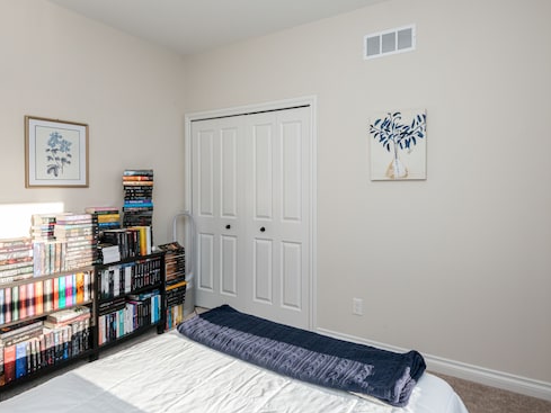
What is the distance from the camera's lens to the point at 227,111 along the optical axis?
12.0ft

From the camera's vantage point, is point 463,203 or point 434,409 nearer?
point 434,409

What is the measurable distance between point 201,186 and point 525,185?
9.66ft

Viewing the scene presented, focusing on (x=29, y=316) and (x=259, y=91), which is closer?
(x=29, y=316)

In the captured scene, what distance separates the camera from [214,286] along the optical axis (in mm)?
3876

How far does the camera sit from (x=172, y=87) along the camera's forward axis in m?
3.89

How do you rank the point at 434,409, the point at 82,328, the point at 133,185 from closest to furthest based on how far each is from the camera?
1. the point at 434,409
2. the point at 82,328
3. the point at 133,185

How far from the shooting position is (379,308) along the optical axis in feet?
9.32

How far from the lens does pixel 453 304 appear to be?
2522 millimetres

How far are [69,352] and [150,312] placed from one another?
70 centimetres

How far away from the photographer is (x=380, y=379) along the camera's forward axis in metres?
1.38

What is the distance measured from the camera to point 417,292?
267cm

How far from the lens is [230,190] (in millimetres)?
3713

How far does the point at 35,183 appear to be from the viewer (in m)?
2.86

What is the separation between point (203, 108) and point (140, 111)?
62cm

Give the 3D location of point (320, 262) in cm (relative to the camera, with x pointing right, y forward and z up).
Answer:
(40, 313, -49)

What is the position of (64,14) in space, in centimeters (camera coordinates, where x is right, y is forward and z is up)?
(-167, 301, 153)

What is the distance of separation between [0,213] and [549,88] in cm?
373

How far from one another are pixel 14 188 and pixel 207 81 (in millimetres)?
1974

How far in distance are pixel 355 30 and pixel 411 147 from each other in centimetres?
108

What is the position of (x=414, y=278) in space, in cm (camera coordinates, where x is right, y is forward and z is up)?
(105, 267, -54)

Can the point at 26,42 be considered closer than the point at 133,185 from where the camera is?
Yes

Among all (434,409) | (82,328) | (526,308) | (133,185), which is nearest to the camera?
(434,409)
